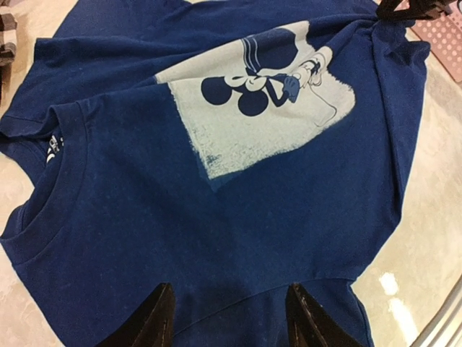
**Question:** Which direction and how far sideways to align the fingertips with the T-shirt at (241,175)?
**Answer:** For the T-shirt at (241,175): 0.9 centimetres right.

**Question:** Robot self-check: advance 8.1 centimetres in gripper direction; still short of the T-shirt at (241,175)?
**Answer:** yes

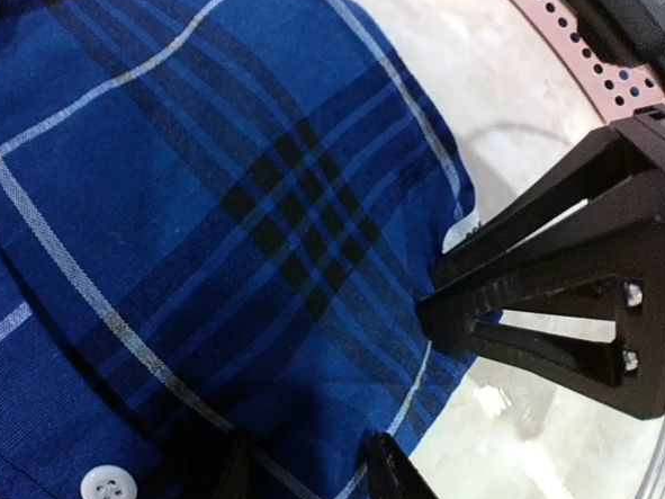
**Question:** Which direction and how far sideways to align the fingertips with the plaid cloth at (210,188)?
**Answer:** For the plaid cloth: 2.4 centimetres left.

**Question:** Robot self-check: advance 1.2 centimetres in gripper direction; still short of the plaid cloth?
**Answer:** yes

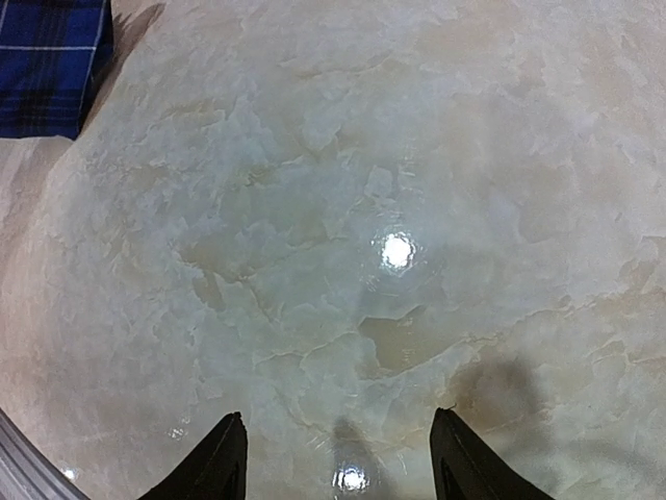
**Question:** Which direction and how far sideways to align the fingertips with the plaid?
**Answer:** For the plaid: 27.3 centimetres left.

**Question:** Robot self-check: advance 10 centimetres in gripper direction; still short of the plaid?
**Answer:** yes

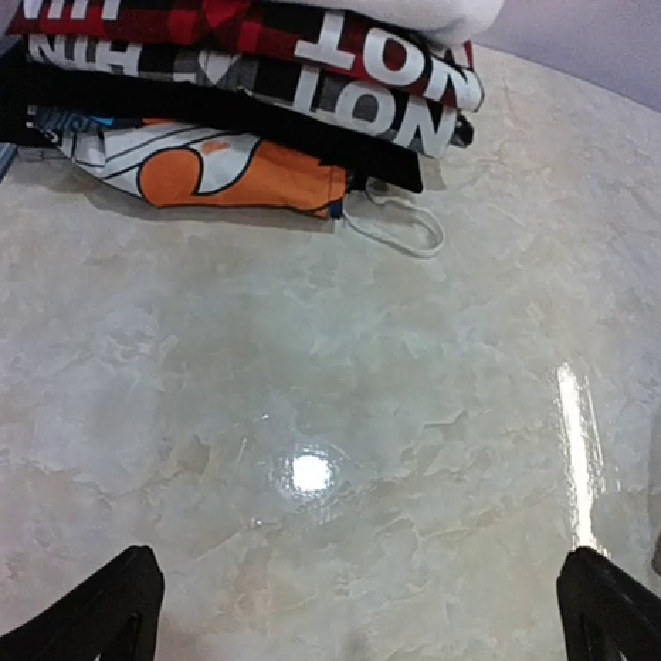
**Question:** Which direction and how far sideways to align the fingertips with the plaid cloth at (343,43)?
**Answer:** For the plaid cloth at (343,43): 0.8 centimetres left.

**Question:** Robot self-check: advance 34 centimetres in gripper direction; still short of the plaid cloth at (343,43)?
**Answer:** no

